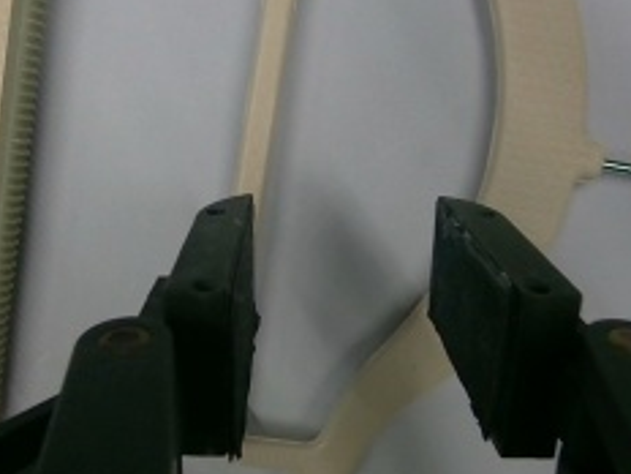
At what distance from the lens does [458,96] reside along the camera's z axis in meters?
0.128

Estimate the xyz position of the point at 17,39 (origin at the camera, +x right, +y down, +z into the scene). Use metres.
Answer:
(-0.064, -0.042, 0.122)

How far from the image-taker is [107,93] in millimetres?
127

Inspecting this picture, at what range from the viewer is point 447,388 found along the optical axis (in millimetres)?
136

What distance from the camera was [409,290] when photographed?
133 millimetres

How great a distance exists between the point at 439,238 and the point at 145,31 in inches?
3.07

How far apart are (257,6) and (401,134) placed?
0.042 m

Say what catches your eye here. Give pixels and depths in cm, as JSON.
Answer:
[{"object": "thinner inner bar", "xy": [270, 72], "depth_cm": 12.6}]

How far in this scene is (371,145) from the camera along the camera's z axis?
0.424 ft

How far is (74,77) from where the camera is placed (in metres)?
0.127

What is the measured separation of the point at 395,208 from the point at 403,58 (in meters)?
0.033

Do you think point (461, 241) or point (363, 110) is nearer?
point (461, 241)

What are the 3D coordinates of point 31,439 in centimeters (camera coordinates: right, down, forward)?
(-3.1, 2.2, 6.4)

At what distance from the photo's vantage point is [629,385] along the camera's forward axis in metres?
0.062

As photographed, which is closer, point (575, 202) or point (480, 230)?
point (480, 230)

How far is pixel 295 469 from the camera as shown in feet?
0.441

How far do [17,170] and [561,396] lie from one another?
0.115 m
